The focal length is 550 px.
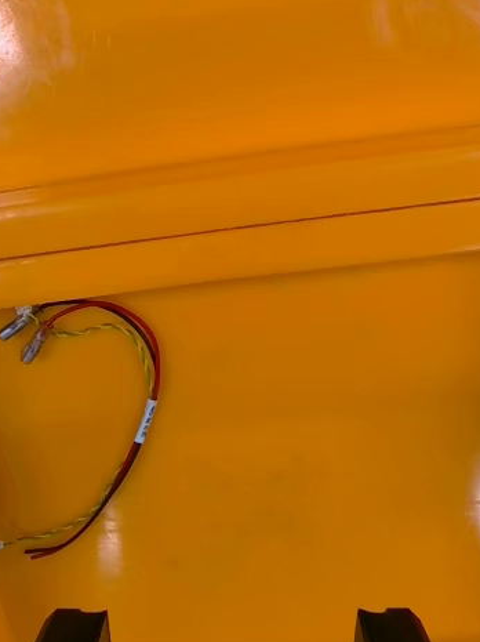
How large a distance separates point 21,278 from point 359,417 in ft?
0.530

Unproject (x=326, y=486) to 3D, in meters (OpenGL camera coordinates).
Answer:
(0.043, -0.082, -0.266)

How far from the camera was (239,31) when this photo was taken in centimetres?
21.0

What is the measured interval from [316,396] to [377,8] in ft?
0.515

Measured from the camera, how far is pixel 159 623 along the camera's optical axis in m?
0.294

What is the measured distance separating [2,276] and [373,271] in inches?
5.78

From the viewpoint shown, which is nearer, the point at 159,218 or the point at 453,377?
the point at 159,218

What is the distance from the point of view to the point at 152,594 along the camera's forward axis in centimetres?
28.8

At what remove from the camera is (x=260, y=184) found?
164 mm

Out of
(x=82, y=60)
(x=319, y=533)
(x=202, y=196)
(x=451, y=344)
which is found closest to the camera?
(x=202, y=196)

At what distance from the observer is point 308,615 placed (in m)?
0.289

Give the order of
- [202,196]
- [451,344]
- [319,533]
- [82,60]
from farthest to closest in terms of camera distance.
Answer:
[319,533]
[451,344]
[82,60]
[202,196]

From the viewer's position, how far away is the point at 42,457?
0.265 m

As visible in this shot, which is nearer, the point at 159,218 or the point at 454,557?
the point at 159,218

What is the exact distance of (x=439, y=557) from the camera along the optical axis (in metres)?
0.278

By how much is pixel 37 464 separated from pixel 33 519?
0.112 feet

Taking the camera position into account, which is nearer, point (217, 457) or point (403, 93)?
point (403, 93)

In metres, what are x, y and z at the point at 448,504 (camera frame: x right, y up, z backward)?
(0.105, -0.092, -0.269)

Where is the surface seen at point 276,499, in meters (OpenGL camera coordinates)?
(0.018, -0.090, -0.269)

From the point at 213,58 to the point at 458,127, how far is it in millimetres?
99

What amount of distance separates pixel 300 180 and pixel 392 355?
0.371 ft

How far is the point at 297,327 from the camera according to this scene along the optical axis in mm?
243

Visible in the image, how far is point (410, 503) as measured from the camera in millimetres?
269
